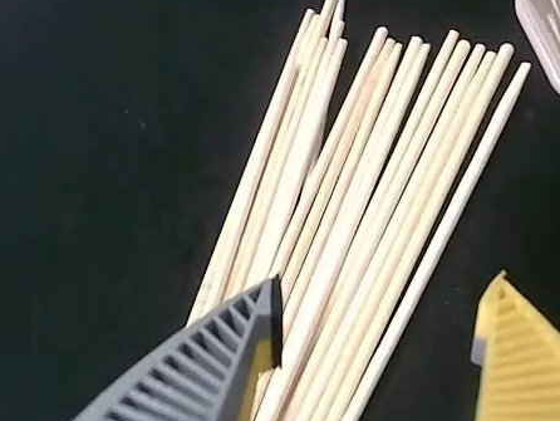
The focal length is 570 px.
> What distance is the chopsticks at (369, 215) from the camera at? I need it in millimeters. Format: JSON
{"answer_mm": 230}
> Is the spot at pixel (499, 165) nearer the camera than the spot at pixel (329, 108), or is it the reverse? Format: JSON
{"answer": "spot at pixel (499, 165)"}
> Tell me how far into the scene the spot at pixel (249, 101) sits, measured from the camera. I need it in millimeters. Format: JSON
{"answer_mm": 273}
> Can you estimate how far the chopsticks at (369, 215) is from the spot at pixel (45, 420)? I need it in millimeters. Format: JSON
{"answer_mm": 176}
